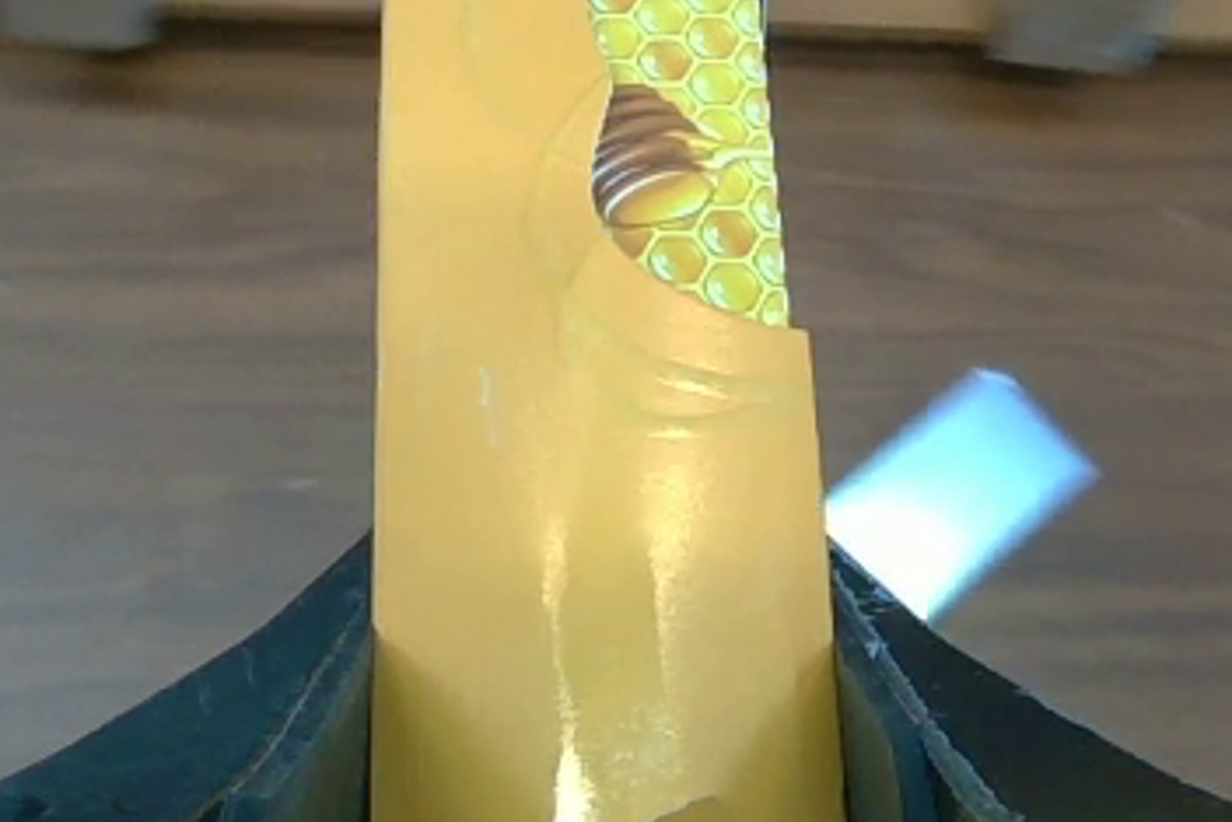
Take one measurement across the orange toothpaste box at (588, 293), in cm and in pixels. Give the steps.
True size: about 3.7 cm
Edge pixels: (379, 293), (785, 293)
Size in pixels = 785 - 379 = 406 px
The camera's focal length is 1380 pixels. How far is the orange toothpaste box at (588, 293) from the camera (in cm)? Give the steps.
Depth = focal length * true size / size in pixels = 1380 * 3.7 / 406 = 12.6 cm
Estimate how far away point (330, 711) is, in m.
0.09
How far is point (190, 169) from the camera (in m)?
0.41
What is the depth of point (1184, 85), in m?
0.46
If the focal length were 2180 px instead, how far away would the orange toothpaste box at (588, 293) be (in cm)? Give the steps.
Depth = focal length * true size / size in pixels = 2180 * 3.7 / 406 = 19.9 cm
